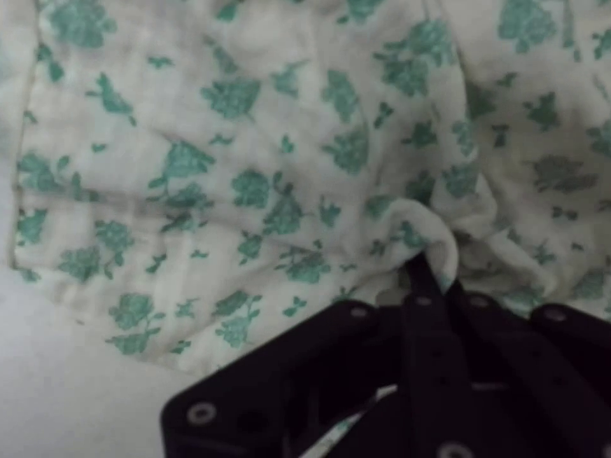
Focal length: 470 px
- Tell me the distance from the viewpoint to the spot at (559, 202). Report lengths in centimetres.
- It's 14.8 centimetres away.
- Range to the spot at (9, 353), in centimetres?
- Its depth is about 19.5 centimetres.
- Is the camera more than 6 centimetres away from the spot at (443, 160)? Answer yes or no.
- yes
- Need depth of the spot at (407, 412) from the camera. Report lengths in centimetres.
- Roughly 8.4 centimetres.
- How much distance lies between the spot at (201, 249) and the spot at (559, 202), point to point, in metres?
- Just about 0.121 metres.
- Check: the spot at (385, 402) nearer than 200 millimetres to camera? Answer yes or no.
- yes
